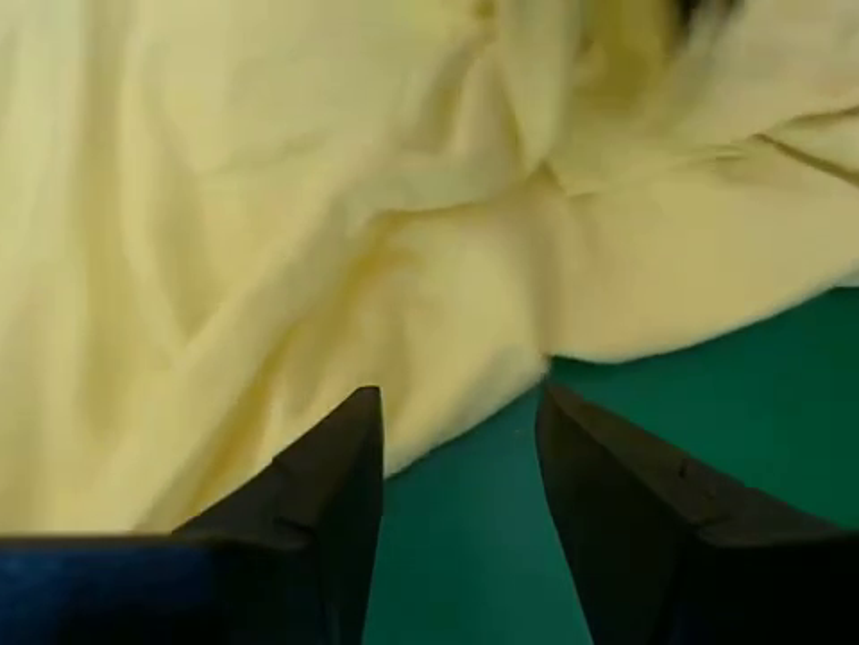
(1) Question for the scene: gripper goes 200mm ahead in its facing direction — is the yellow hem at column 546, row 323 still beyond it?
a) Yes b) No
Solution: b
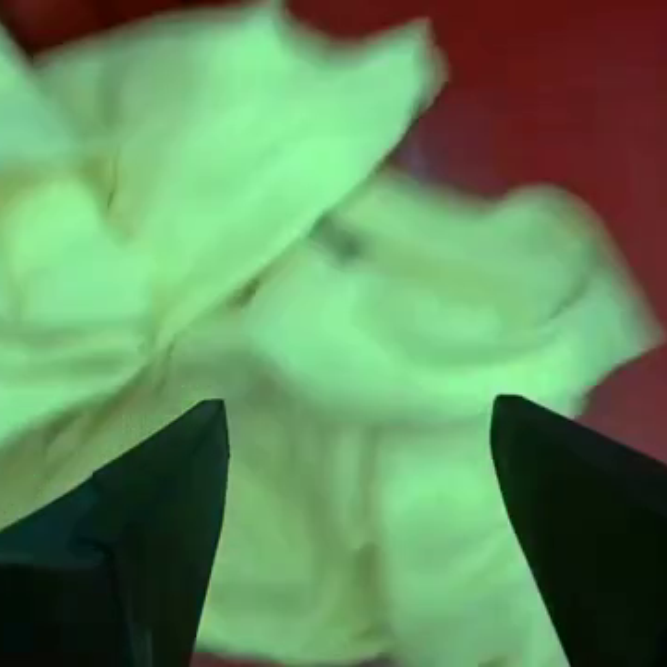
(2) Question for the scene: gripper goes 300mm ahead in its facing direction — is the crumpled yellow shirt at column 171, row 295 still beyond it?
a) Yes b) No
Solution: b
